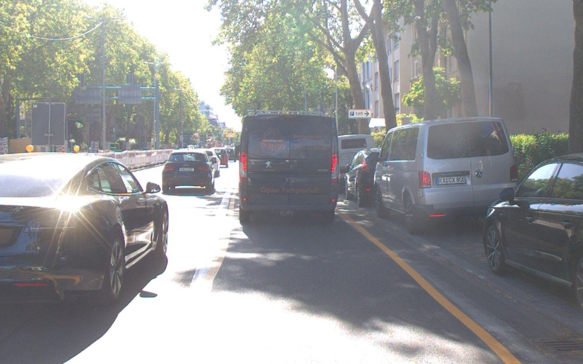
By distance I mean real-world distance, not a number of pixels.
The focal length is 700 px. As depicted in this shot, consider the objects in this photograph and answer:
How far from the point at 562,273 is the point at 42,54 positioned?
60.5 metres

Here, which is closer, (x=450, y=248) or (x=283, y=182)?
(x=450, y=248)

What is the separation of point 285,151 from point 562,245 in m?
7.64

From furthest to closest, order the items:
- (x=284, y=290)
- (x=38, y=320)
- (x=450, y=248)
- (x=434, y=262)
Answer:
(x=450, y=248) → (x=434, y=262) → (x=284, y=290) → (x=38, y=320)

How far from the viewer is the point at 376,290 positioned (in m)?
7.66

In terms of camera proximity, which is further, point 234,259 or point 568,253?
point 234,259

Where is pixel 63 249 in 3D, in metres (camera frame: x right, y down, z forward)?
(-1.86, 0.52, 5.87)

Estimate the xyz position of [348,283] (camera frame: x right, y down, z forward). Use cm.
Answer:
(66, 112, 812)

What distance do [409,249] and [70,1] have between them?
182 feet

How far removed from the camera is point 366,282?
8.07 m

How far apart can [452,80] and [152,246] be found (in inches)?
1532

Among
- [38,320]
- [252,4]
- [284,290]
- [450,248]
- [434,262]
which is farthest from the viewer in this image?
[252,4]

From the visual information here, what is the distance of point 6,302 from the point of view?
5746 mm

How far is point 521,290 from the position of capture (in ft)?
24.5

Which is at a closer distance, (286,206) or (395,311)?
(395,311)

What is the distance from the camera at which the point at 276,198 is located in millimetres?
13739

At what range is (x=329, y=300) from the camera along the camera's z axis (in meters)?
7.21

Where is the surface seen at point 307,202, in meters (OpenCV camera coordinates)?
(0.32, 0.37, 13.78)

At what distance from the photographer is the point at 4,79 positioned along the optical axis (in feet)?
185

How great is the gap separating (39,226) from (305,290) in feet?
9.67

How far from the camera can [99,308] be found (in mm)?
6573

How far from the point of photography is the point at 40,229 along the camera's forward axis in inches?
232

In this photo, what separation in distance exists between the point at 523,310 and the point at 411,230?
5.98 metres
